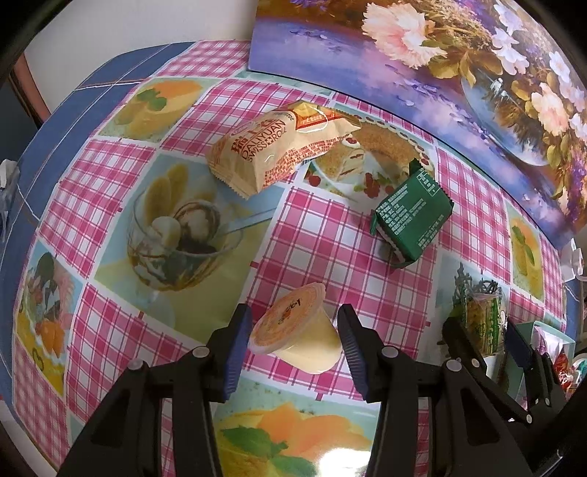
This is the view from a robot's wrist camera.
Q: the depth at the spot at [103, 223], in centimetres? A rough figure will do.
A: The depth is 13 centimetres.
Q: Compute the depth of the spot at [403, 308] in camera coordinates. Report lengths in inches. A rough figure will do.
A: 5 inches, roughly.
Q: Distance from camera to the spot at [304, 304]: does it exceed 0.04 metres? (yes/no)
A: Yes
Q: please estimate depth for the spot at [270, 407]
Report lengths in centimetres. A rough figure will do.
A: Looks like 11 centimetres.
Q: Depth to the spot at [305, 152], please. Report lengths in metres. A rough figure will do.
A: The spot at [305, 152] sits about 0.15 metres away.
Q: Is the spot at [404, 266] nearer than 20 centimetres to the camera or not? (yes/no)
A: Yes
